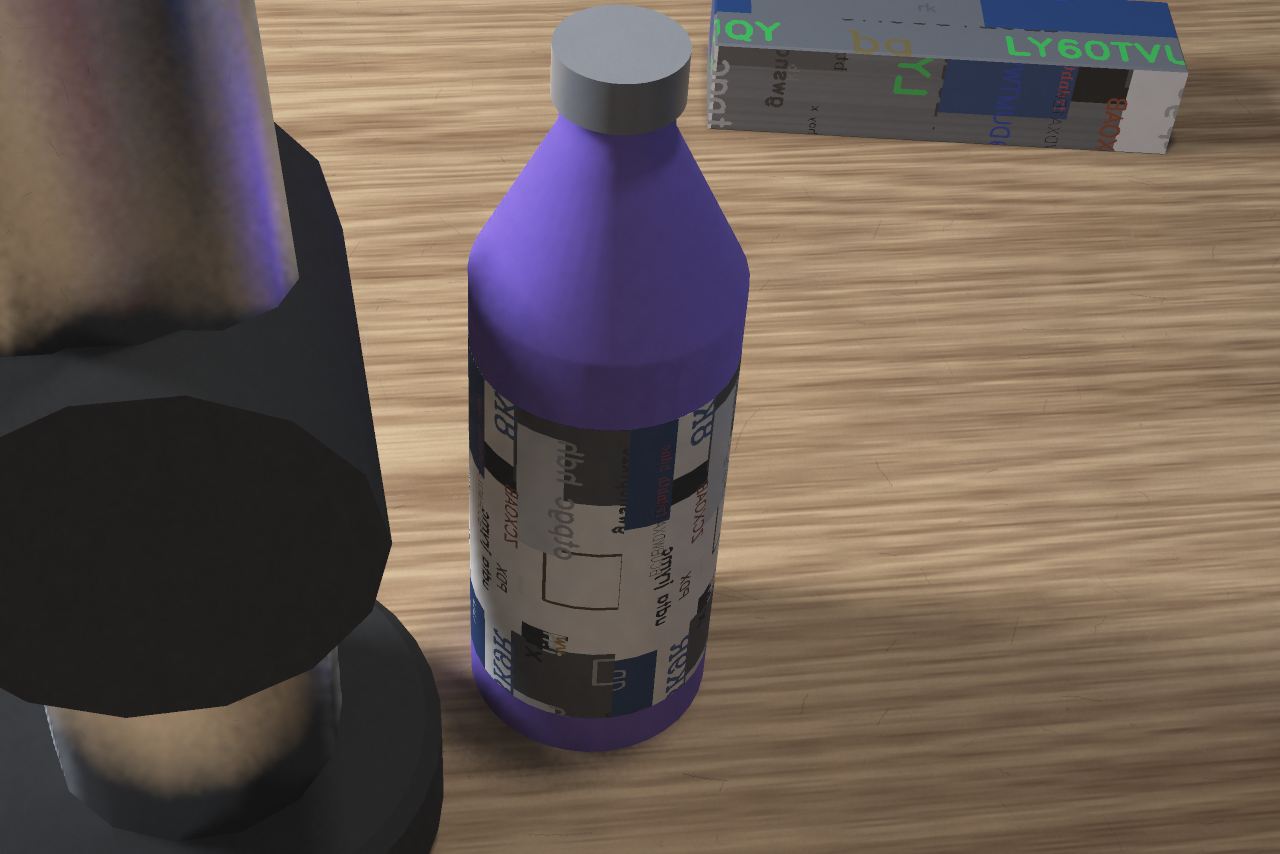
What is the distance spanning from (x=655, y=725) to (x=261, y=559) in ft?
0.597

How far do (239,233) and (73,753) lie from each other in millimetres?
161

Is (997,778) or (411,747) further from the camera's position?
(997,778)

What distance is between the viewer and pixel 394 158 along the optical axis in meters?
0.734

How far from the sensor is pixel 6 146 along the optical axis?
0.336 metres

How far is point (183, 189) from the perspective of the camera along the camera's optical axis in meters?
0.355

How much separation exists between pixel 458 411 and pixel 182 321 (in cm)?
27.0

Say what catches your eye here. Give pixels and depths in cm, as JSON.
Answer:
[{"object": "bottle", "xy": [601, 400], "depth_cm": 45.6}]

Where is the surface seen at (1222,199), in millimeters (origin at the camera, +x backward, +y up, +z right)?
(-743, 84, 215)

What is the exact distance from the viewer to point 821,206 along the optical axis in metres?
0.727

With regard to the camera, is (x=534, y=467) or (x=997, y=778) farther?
(x=997, y=778)

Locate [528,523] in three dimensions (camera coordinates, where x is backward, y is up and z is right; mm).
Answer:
(-492, -24, -27)

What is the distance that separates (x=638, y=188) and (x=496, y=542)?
113 mm

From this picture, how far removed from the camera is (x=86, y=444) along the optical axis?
366mm

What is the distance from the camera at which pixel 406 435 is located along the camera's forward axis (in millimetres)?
632

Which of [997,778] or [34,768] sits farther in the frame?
[997,778]

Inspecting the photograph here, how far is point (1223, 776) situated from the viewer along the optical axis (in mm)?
555

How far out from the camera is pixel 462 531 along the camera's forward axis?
0.605 metres
